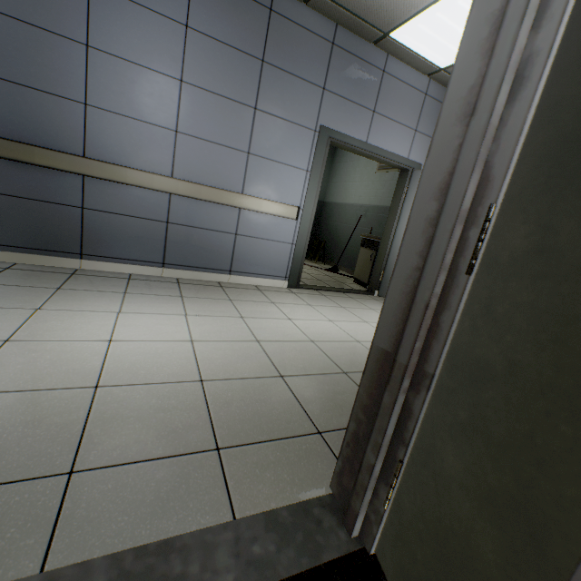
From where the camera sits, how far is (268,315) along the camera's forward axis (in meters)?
2.93

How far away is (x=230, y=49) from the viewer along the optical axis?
311 centimetres

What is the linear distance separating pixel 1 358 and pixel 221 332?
48.9 inches

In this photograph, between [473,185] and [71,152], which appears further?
[71,152]

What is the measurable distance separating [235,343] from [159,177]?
2147 millimetres

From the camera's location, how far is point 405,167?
175 inches

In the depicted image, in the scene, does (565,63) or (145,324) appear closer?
(565,63)

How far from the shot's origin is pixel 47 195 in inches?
113

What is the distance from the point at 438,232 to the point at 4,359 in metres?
2.05

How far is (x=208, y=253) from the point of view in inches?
144

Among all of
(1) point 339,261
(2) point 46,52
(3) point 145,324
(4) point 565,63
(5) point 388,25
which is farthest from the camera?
(1) point 339,261

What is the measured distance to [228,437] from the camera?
129cm

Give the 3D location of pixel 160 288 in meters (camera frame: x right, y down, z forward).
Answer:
(-1.37, -0.02, 3.06)

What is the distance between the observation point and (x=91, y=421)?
48.0 inches

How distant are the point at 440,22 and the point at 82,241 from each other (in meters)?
4.49

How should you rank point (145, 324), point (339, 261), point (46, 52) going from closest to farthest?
point (145, 324) < point (46, 52) < point (339, 261)

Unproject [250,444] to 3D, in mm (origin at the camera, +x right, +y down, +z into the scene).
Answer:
(-177, 676, 1275)

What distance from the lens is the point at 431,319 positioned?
31.5 inches

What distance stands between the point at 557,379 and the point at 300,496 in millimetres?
938

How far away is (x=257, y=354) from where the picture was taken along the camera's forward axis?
2.09 m

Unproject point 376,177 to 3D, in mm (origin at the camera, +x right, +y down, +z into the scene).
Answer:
(1870, -2464, 6332)

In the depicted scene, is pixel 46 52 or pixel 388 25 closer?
pixel 46 52

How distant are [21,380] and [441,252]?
6.04 feet
